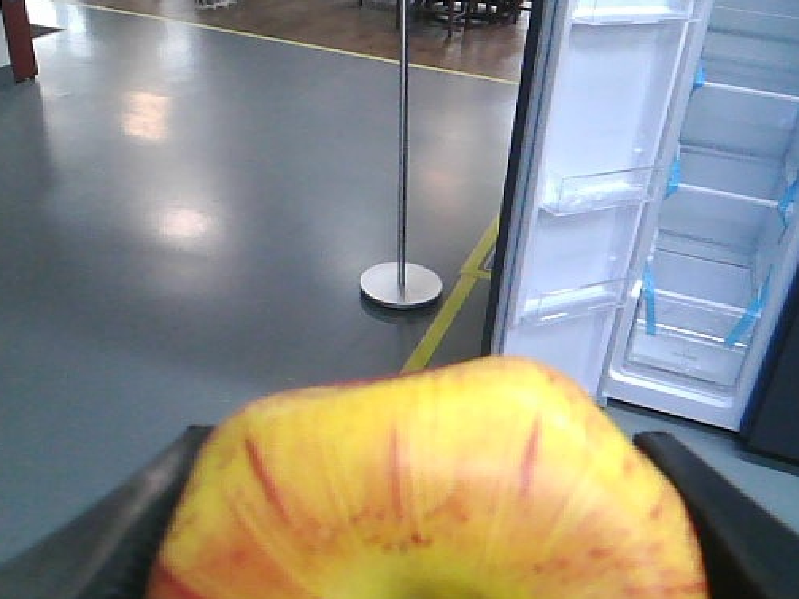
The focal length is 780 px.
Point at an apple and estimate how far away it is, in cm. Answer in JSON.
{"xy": [455, 529], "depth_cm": 8.4}
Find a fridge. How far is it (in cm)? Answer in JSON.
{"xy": [674, 123], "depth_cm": 167.5}
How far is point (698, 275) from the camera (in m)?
2.237
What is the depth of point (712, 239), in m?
2.300
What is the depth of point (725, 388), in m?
2.080
